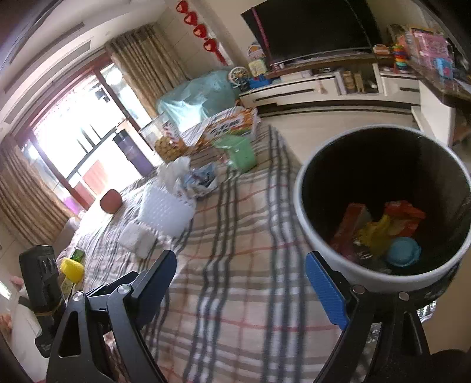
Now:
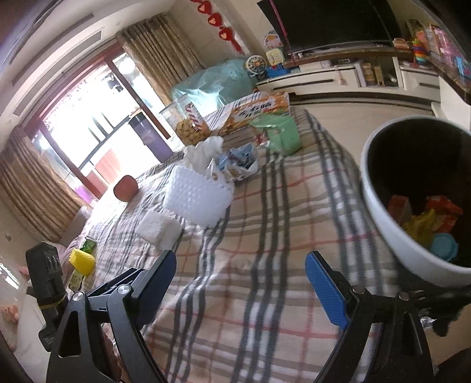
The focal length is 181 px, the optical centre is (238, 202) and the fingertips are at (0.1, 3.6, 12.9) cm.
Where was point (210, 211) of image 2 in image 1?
[175, 223]
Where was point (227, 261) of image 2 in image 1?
[185, 264]
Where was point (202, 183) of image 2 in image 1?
[168, 200]
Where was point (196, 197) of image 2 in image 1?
[163, 211]
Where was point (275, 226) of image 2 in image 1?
[225, 235]
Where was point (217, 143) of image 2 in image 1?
[185, 163]
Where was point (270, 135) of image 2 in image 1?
[230, 155]
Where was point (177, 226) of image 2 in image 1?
[151, 236]
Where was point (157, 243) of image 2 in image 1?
[134, 251]
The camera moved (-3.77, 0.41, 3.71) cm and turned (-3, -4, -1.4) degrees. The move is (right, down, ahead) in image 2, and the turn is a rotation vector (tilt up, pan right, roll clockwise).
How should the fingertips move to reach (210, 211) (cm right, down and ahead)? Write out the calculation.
Same point in image 1: (175, 223)
Lens distortion: too large to triangulate
Depth by eye ≈ 21.1 cm
Right of the camera = (x - centre x) × depth / focal length = (210 - 238) × 21.1 / 181 = -3.3 cm
Down from the camera = (y - centre y) × depth / focal length = (211 - 202) × 21.1 / 181 = 1.0 cm
Offset = (right, down, depth) - fingertips = (-3.3, 1.0, 21.1) - (0.1, 3.6, 12.9) = (-3.4, -2.6, 8.2) cm
Between the fingers? no
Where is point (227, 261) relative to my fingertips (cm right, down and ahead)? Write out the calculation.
Same point in image 1: (185, 264)
Lens distortion: too large to triangulate
Depth by eye ≈ 16.5 cm
Right of the camera ≈ -1.1 cm
Down from the camera ≈ 5.6 cm
Offset = (right, down, depth) - fingertips = (-1.1, 5.6, 16.5) - (0.1, 3.6, 12.9) = (-1.2, 2.0, 3.6) cm
Between the fingers? no
